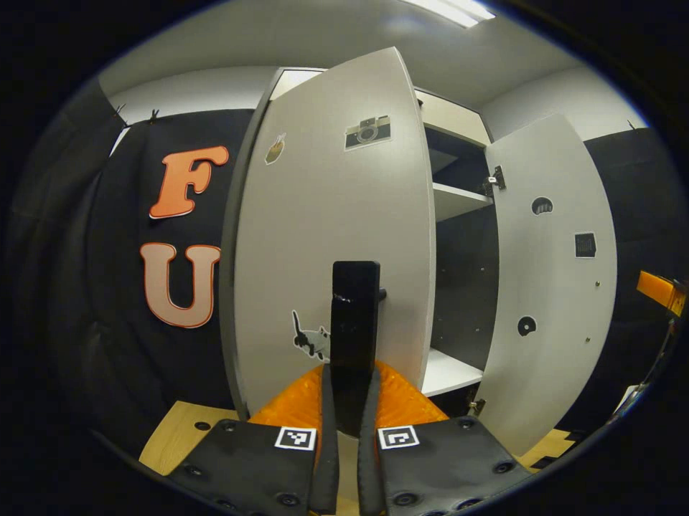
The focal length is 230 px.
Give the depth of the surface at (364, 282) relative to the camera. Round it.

~4 in

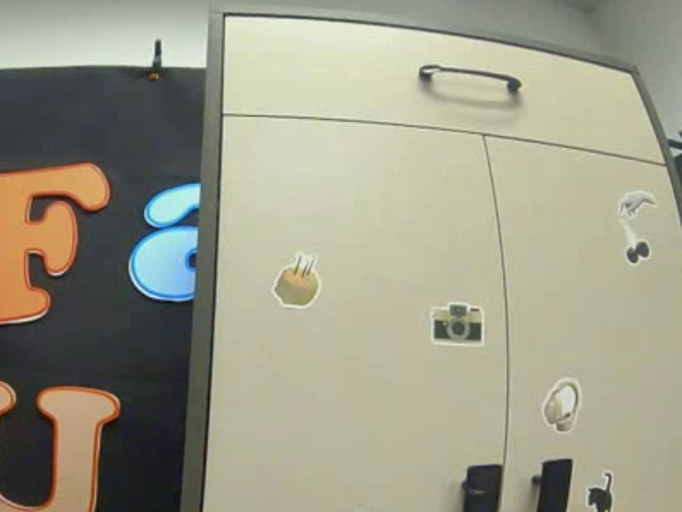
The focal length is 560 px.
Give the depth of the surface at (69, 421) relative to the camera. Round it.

~30 in

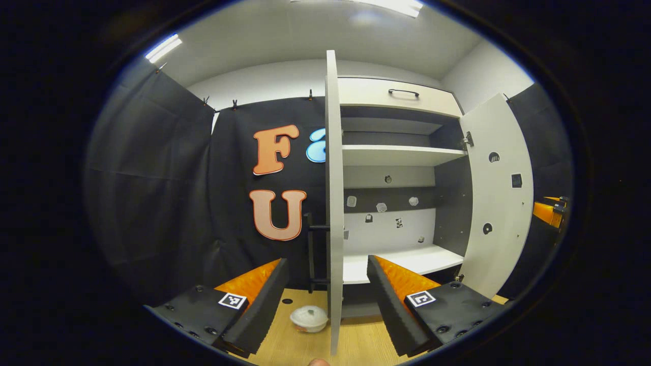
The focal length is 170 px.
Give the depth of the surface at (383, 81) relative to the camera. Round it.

~11 in

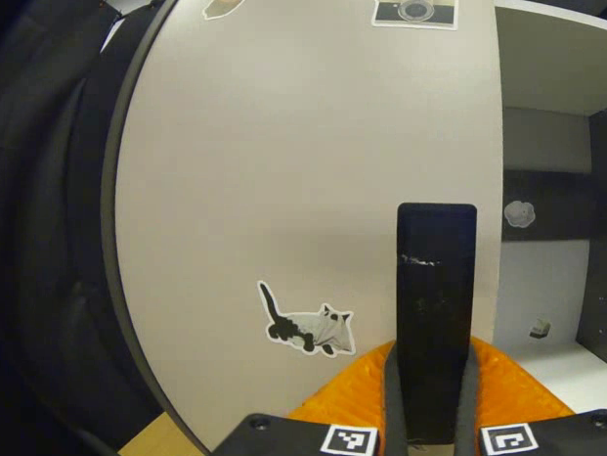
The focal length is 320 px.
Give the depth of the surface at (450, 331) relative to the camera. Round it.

~4 in

